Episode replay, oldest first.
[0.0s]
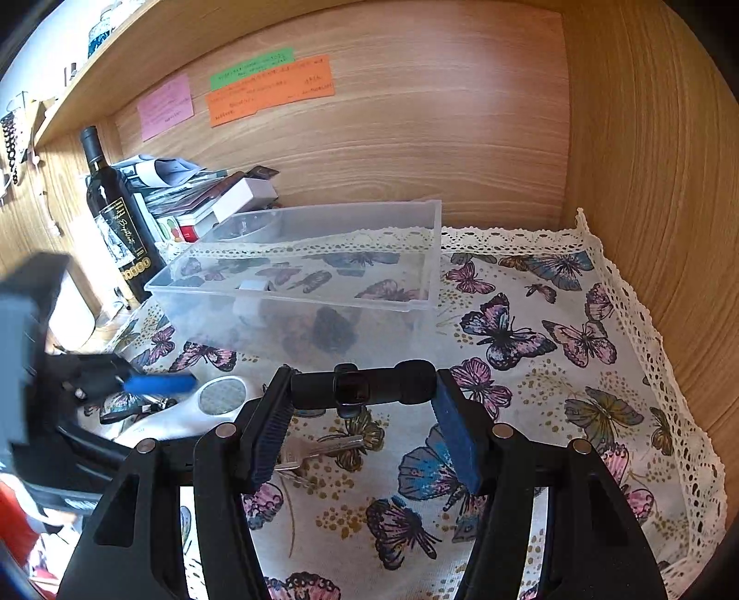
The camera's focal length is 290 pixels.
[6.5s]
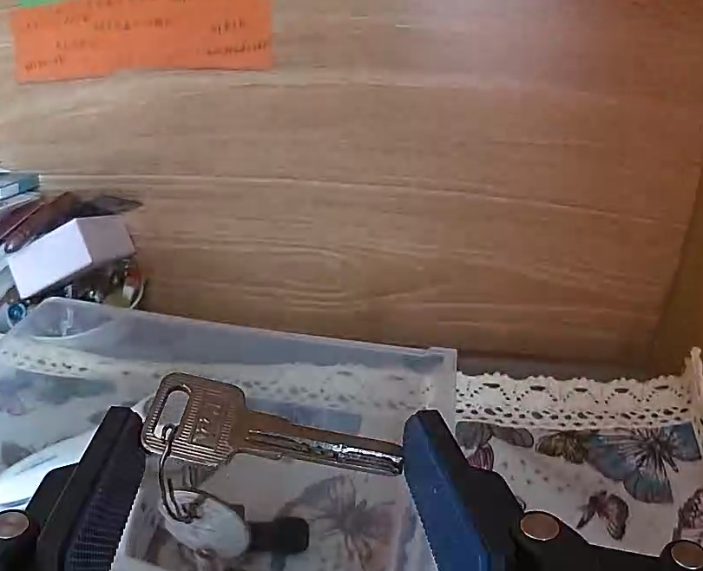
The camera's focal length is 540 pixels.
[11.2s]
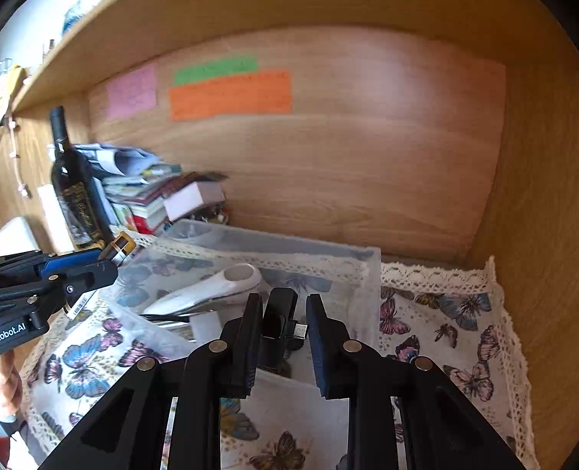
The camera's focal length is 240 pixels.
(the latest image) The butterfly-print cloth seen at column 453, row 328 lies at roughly 22 cm from the camera.
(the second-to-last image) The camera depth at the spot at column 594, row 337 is 40 cm.
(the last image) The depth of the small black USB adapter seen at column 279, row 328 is 11 cm.
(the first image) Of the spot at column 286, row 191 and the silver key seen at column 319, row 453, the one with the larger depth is the spot at column 286, row 191.
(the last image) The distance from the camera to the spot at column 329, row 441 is 13 cm.
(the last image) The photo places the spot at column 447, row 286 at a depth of 26 cm.
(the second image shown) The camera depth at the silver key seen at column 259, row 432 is 12 cm.
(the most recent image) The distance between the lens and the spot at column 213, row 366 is 6 cm.
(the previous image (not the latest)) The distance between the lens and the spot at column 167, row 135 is 36 cm.
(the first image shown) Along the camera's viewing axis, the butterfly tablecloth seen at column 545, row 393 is 16 cm out.
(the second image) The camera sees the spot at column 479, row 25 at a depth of 30 cm.
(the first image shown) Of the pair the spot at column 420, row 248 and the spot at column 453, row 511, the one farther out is the spot at column 420, row 248.
